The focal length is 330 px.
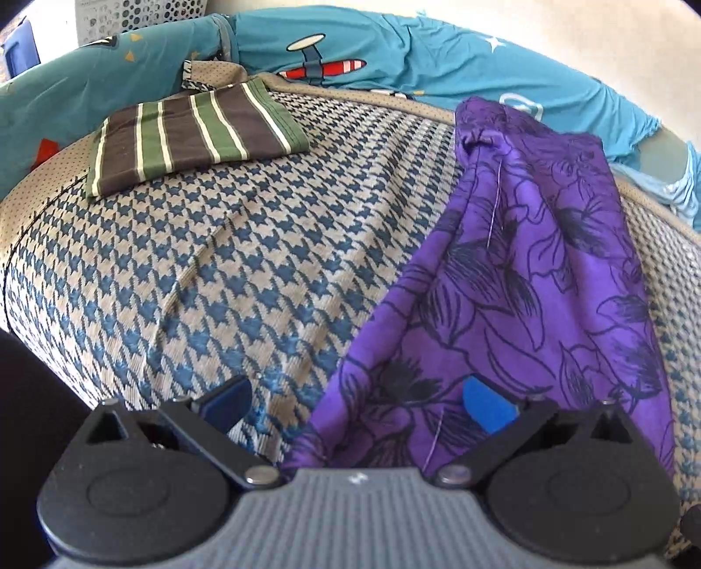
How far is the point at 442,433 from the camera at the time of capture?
13.6cm

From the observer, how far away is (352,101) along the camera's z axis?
0.47 m

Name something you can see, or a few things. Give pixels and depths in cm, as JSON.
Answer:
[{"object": "houndstooth bed cover", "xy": [219, 272], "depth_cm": 19.9}]

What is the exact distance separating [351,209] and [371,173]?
0.213 feet

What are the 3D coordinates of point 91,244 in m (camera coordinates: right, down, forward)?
(-0.215, -0.045, 0.195)

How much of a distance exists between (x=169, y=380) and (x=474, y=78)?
1.886 feet

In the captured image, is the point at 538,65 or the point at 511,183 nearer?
the point at 511,183

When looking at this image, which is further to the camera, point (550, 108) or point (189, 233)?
point (550, 108)

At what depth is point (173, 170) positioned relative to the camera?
0.26m

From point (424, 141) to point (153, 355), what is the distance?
0.39 m

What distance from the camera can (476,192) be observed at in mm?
227

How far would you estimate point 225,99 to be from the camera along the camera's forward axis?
1.170ft

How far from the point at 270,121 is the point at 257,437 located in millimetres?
335

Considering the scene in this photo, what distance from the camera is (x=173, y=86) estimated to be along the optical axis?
398 millimetres

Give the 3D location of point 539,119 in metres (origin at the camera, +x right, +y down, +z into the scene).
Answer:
(0.306, -0.305, 0.424)

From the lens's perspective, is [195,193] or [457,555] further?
[195,193]

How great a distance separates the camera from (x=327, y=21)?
16.68 inches

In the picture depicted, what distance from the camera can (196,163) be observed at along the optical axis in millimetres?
269
